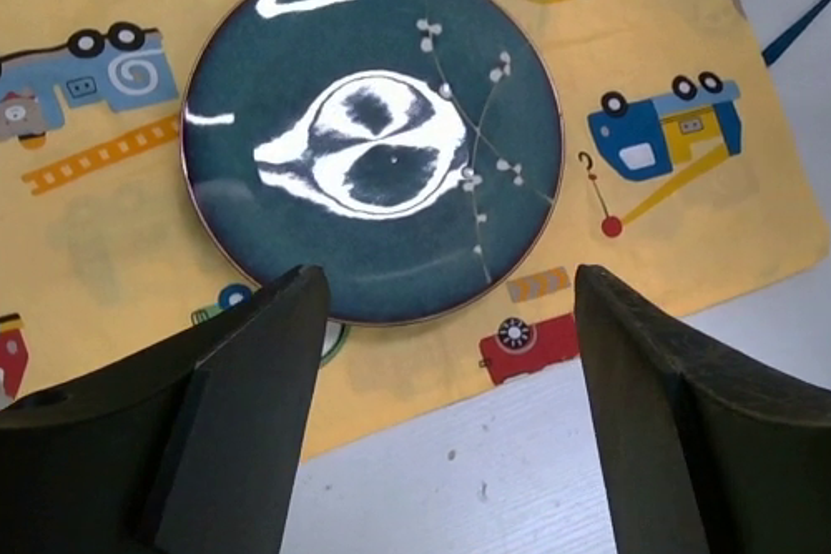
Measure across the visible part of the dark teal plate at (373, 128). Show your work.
Real span ≈ 21.2 cm
Edge pixels: (199, 59), (548, 216)
Span in the image = √((548 − 199)² + (216 − 59)²) = 383 px
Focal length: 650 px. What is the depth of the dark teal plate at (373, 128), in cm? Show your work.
Distance = focal length × real span ÷ span in the image = 650 × 21.2 ÷ 383 = 36.0 cm
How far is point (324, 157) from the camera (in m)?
0.38
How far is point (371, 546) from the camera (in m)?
0.36
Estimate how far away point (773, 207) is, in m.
0.44
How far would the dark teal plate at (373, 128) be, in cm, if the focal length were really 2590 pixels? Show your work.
Distance = focal length × real span ÷ span in the image = 2590 × 21.2 ÷ 383 = 143.4 cm
